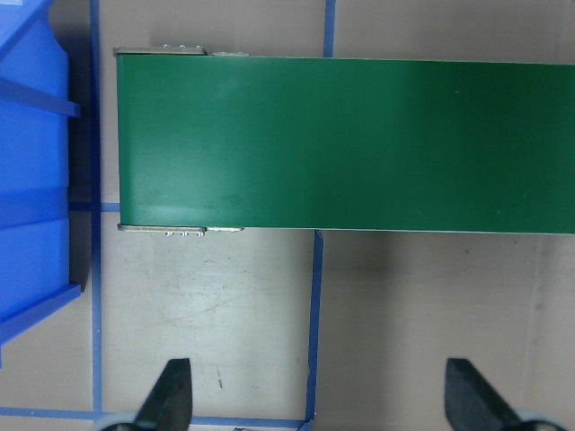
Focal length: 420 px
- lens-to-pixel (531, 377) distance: 18.4 inches
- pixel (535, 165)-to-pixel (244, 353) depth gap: 3.5 inches
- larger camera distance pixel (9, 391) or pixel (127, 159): pixel (9, 391)
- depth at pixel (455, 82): 14.5 inches
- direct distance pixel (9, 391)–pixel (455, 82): 22.4 inches
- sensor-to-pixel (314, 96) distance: 14.5 inches
